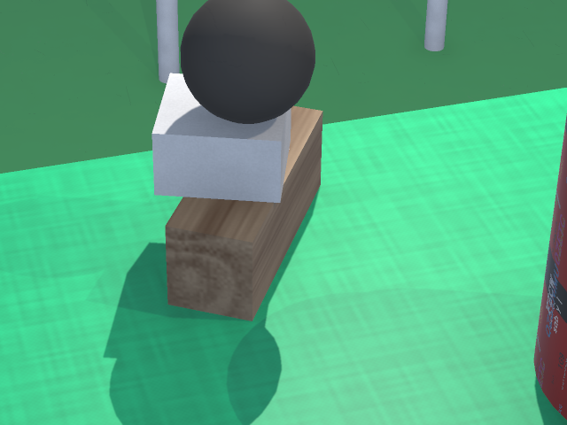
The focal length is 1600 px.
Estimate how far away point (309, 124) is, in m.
0.558
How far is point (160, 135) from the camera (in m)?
0.508
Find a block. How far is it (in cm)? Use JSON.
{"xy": [216, 151], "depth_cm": 50.9}
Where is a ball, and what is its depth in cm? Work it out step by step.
Position in the image: (247, 58)
Edges: (181, 61), (314, 61)
Size in the image = 314 - 181 = 133 px
Actual size: about 4.2 cm
Distance = focal length * actual size / size in the image = 1600 * 4.2 / 133 = 50.5 cm
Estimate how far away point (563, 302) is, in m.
0.459
